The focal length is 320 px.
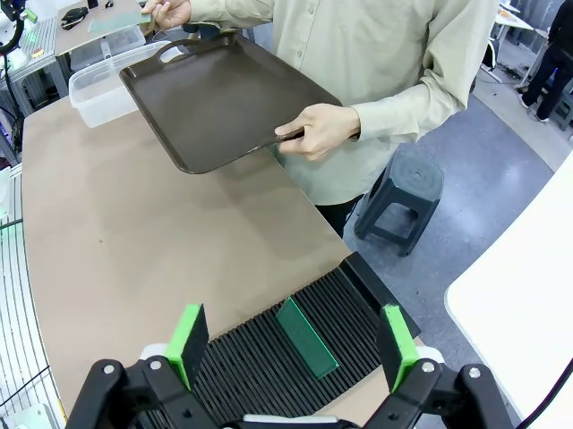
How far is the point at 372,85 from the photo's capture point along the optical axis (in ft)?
1.727

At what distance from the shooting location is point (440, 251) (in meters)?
1.608

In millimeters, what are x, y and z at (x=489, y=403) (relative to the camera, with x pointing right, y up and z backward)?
(61, -54, -71)

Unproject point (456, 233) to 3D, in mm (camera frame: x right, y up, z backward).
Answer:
(984, -63, -1678)

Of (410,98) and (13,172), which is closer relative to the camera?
(410,98)

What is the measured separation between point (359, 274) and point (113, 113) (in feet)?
2.343

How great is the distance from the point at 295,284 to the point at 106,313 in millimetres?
341

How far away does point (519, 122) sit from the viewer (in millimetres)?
2452

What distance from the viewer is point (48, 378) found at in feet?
1.625

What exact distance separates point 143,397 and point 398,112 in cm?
49.5

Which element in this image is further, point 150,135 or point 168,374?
point 150,135

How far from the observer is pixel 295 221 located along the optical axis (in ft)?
2.036

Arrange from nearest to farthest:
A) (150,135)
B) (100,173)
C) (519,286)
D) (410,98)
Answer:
(410,98) → (519,286) → (100,173) → (150,135)

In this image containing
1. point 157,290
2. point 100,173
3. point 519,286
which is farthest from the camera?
point 100,173

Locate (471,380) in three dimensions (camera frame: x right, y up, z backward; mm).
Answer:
(59, -51, -82)

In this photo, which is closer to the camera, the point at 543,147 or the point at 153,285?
the point at 153,285

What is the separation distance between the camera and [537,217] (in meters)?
0.682

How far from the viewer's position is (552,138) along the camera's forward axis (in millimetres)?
2430

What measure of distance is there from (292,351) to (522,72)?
467.8 cm

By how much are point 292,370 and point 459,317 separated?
33.5 cm

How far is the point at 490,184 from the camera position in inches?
75.70

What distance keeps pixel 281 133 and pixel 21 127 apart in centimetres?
230.1

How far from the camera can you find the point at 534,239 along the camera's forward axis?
64.1cm
